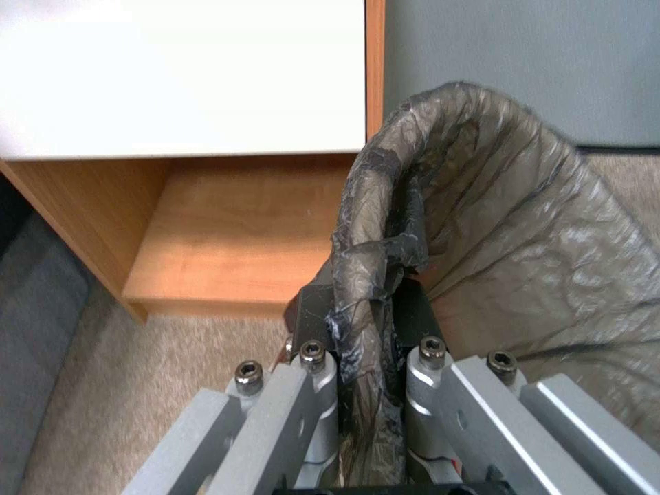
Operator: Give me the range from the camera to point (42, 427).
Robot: 17.6 in
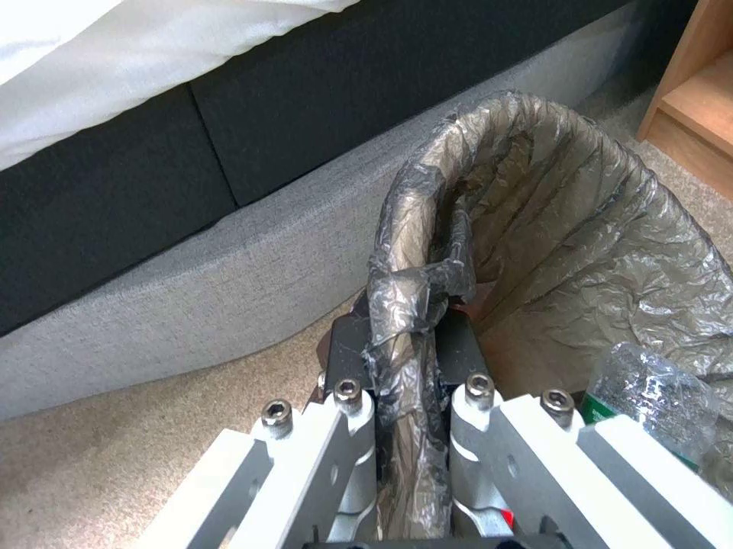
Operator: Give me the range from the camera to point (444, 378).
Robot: 4.1 in
